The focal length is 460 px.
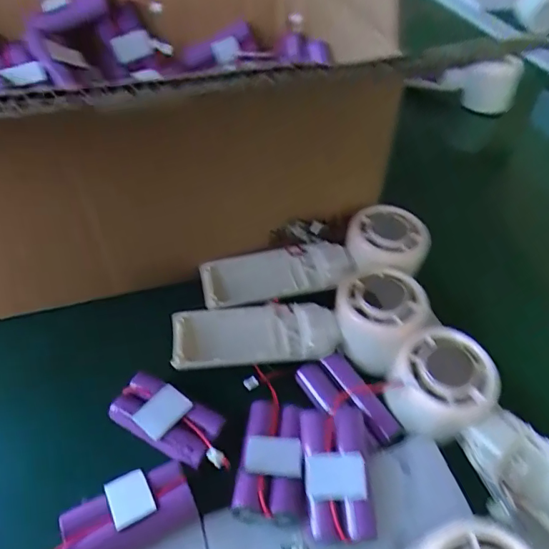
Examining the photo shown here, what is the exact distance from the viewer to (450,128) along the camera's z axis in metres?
0.607

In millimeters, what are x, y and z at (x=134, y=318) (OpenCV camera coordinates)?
(-108, 34, 356)

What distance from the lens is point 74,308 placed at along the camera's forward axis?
0.348m

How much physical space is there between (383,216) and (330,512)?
0.206 meters

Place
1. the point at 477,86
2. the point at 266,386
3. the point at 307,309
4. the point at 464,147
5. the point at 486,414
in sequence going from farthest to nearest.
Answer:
the point at 464,147 > the point at 477,86 > the point at 307,309 > the point at 266,386 > the point at 486,414

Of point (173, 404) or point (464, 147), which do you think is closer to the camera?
point (173, 404)

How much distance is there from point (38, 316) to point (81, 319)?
3.1 centimetres

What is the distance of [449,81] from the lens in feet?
1.853

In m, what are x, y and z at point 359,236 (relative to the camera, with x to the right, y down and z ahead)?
(0.064, -0.028, 0.345)

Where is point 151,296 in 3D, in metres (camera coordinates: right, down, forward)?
(-0.095, 0.017, 0.357)

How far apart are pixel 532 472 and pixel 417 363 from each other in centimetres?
8.7

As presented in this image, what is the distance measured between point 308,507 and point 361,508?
0.027 m

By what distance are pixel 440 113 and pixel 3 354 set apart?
0.549 m

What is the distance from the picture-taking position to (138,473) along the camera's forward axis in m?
0.258

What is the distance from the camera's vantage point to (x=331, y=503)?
23.9cm

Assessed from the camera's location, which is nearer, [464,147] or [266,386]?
[266,386]

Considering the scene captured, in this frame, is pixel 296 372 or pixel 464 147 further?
pixel 464 147

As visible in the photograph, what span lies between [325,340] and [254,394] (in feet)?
0.190

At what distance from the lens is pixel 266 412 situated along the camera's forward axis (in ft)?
0.931

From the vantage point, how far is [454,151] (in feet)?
2.059

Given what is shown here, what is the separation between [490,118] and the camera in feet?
1.980

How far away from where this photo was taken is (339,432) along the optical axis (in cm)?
25.9

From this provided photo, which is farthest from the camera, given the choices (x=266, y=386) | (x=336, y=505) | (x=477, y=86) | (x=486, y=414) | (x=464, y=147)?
(x=464, y=147)
